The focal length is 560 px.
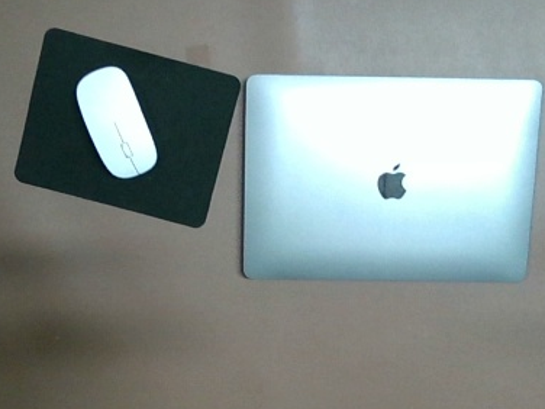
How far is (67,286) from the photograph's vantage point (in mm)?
592

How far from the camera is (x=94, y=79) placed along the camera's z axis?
22.08 inches

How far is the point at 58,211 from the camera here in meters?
0.584

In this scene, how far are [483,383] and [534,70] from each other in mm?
339

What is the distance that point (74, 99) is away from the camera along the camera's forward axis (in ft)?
1.883

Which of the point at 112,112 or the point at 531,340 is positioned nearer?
the point at 112,112

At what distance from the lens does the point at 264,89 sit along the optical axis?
1.901 feet

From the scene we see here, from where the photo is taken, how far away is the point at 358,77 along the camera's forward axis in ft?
1.922

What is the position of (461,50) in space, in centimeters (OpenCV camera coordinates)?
(19.2, -15.7, 59.6)

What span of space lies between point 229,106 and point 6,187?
0.827 feet

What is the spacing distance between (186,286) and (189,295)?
10 millimetres

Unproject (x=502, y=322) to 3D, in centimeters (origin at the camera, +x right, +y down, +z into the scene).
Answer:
(25.0, 13.0, 62.5)

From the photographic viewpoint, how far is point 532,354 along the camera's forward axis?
2.068 ft

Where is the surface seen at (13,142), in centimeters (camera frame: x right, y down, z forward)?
(-27.2, -6.5, 57.5)

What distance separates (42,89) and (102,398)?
34.1cm

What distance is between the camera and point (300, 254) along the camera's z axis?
598mm

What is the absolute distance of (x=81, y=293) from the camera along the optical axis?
0.594 m

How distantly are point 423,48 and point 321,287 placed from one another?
26.9cm

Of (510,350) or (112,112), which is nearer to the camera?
(112,112)

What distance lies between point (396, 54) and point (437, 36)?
44 millimetres

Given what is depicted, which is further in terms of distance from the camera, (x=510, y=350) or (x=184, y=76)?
(x=510, y=350)
